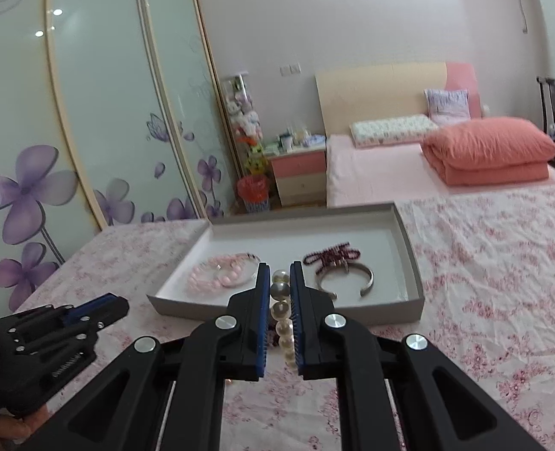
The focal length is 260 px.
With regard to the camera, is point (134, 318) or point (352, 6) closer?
point (134, 318)

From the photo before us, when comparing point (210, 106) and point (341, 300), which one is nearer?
point (341, 300)

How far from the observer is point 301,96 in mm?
2065

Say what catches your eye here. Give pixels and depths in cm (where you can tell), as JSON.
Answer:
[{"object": "white pearl bracelet", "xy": [283, 312]}, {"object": "wardrobe", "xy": [67, 119], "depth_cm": 74.6}]

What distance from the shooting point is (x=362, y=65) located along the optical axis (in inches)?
71.86

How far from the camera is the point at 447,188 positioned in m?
1.021

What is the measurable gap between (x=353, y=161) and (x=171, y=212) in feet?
3.817

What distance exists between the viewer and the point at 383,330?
9.15 inches

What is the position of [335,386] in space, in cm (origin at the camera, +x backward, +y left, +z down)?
(-19.5, -4.9, 14.1)

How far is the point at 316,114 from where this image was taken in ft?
6.963

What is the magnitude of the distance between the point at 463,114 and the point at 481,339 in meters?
2.196

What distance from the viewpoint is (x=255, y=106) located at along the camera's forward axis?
86.02 inches

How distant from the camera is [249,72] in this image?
203.5cm

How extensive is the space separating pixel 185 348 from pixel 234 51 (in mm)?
2475

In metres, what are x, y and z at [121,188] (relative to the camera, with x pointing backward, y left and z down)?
(-1.143, 0.778, -0.170)

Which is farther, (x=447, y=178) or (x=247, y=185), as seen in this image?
(x=247, y=185)

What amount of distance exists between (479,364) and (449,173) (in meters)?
1.109

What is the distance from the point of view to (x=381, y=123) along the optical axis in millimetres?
1811
